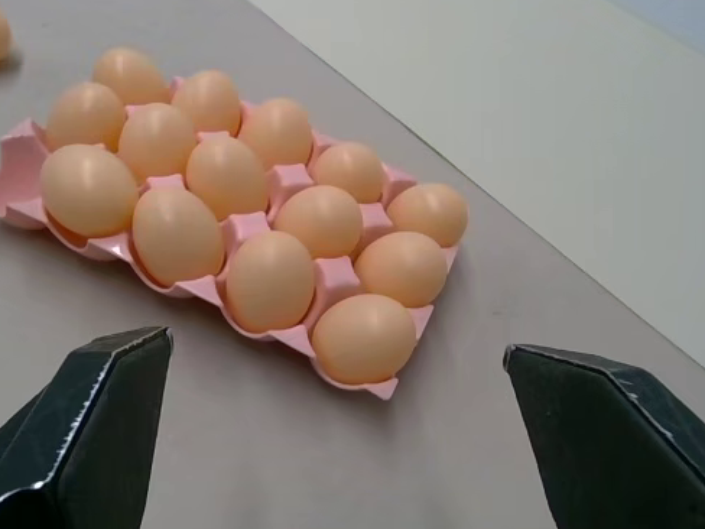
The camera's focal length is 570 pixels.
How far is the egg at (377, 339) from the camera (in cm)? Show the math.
Physical span ≈ 4.3 cm
Opposite edges: (312, 339), (415, 339)
Apparent span = 415 - 312 = 103 px
Distance from the camera = focal length * physical span / apparent span = 570 * 4.3 / 103 = 23.8 cm
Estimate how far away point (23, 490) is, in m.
0.056
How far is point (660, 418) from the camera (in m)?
0.067
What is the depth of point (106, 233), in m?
0.253
